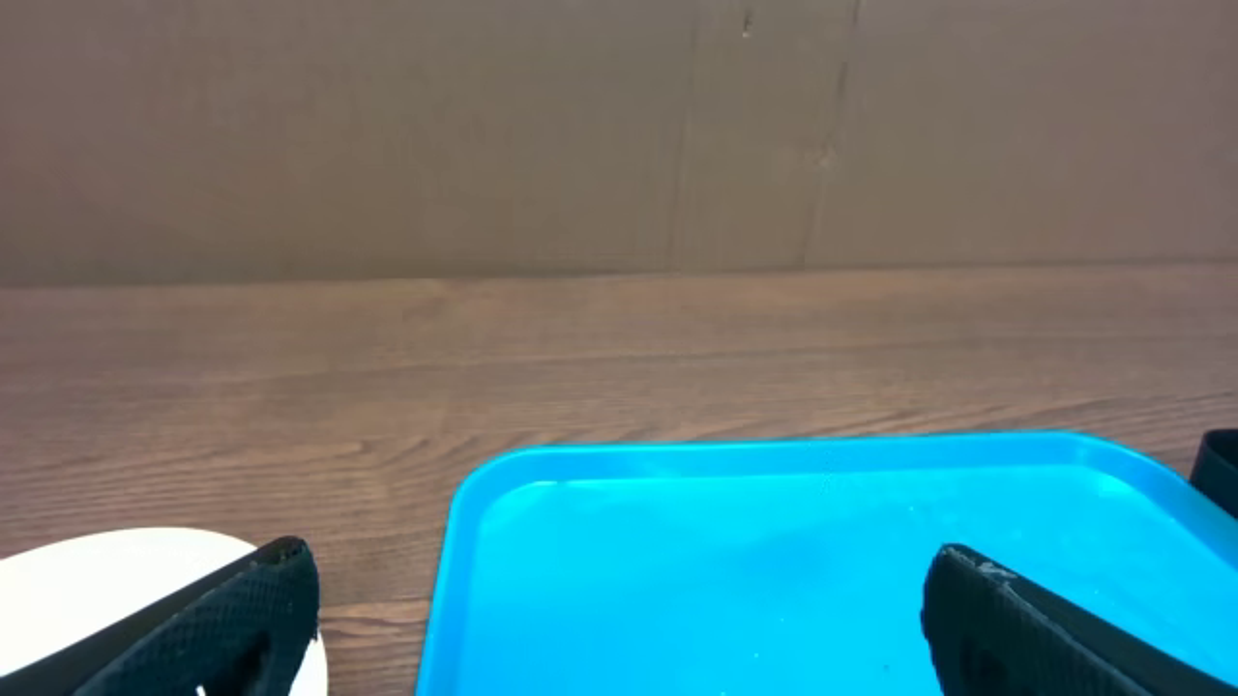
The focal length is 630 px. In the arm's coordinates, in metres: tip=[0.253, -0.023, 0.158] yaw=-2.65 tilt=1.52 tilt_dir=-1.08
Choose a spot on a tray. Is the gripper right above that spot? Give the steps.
Tray: at (776, 542)
Spot straight below the gripper: below the picture
Error right in the picture ≈ 0.089 m
Error up in the picture ≈ 0.166 m
Picture right, in the arm's axes = (cos(yaw), sin(yaw)) = (cos(-2.65), sin(-2.65)) = (-0.882, -0.472)
Picture up, in the arm's axes = (-sin(yaw), cos(yaw)) = (0.472, -0.882)
Move = error right × picture right + error up × picture up = 0.089 × (-0.882, -0.472) + 0.166 × (0.472, -0.882) = (0.000, -0.188) m
New position = tip + move = (0.253, -0.023) + (0.000, -0.188) = (0.253, -0.211) m
Distance to move = √(0.000² + (-0.188)²) = 0.188 m
Lined up (within 0.02 m)? 0.188 ≥ 0.02, so no
